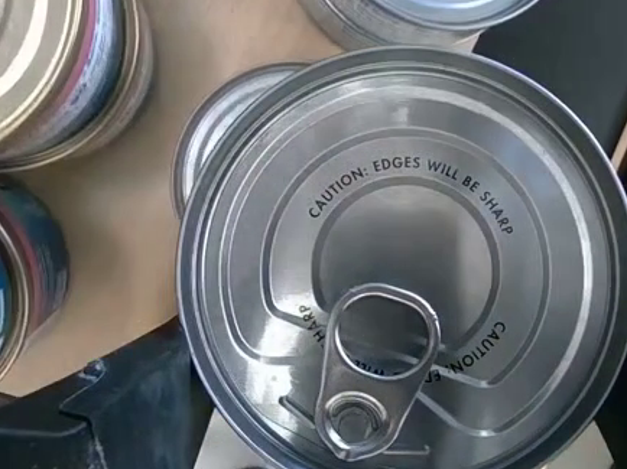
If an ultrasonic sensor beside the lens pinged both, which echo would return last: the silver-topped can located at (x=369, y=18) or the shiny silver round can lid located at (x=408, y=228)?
the silver-topped can
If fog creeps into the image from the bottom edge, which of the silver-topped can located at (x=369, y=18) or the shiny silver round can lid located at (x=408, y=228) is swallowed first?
the shiny silver round can lid
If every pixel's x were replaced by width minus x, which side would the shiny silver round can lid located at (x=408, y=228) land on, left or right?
left
